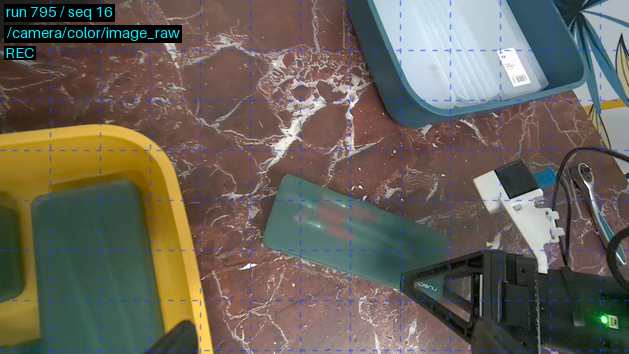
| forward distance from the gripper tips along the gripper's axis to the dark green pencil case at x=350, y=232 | 17.7 centimeters |
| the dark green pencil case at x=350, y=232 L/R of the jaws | Right |
